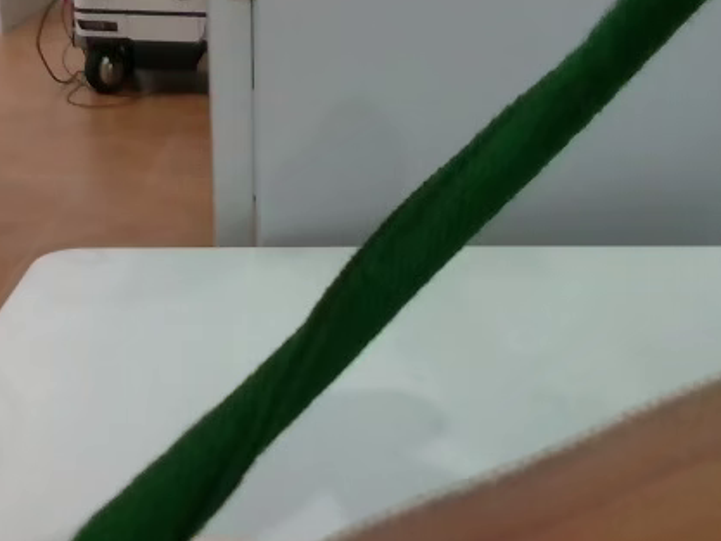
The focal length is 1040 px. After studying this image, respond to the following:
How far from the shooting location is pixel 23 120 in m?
3.635

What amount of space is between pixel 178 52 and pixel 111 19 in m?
0.253

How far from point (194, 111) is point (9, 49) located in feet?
3.502

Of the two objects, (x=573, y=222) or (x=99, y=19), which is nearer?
(x=573, y=222)

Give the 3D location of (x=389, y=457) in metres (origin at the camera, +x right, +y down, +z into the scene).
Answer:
(0.017, 0.107, 0.594)

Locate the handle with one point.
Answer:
(438, 234)

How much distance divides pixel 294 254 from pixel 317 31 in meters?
0.184

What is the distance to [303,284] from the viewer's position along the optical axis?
82.8 centimetres

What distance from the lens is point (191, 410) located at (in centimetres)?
65.2

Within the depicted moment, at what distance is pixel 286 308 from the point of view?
0.787 m

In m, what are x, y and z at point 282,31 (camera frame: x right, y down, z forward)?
(-0.063, -0.194, 0.858)

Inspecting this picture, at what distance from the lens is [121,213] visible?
111.69 inches

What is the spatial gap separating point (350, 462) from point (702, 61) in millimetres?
496

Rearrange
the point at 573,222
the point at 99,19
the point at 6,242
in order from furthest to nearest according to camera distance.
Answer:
the point at 99,19
the point at 6,242
the point at 573,222

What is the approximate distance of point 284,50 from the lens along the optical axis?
34.03 inches

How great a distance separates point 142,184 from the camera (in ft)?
9.995

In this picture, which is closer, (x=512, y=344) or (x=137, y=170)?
(x=512, y=344)

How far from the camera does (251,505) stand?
0.551 m
